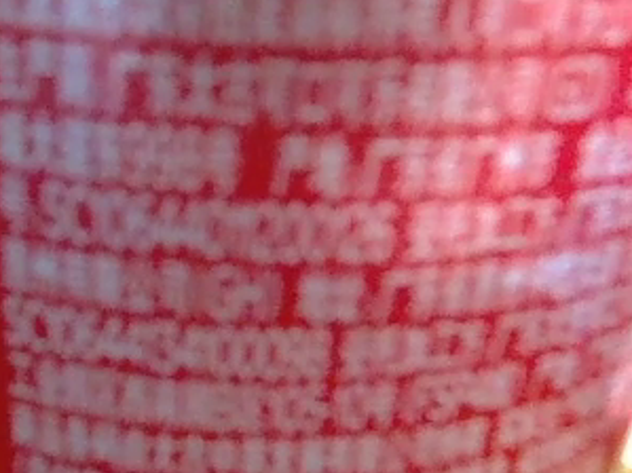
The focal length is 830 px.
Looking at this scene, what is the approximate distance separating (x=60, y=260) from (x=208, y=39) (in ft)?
0.05

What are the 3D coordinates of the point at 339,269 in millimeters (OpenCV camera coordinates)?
(1, 2, 43)

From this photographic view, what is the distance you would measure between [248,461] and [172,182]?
1.7cm

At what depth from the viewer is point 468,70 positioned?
0.04 m

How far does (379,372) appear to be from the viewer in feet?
0.15

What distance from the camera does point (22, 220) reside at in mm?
41

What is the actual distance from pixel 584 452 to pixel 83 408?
32 mm

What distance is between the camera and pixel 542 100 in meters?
0.04

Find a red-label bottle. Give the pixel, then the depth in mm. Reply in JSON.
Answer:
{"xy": [252, 157], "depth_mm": 40}

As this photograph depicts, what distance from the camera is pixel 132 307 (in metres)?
0.04

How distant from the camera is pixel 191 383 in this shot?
4.4 centimetres

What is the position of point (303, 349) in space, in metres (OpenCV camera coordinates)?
(-0.001, 0.006, 0.044)

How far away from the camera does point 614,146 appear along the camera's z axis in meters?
0.04

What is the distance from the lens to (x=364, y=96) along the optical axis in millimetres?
39
